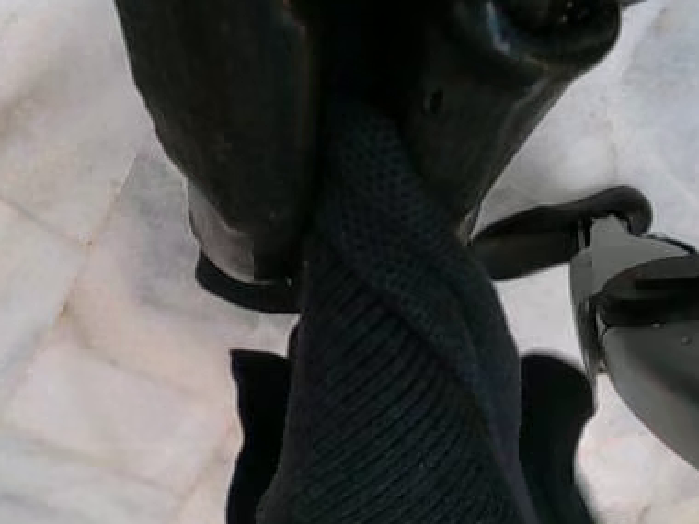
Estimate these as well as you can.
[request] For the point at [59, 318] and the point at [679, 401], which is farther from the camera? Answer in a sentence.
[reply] The point at [59, 318] is further away.
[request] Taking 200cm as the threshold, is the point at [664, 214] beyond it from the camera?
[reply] No.
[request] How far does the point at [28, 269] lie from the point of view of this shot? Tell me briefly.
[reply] 82.4cm or so.
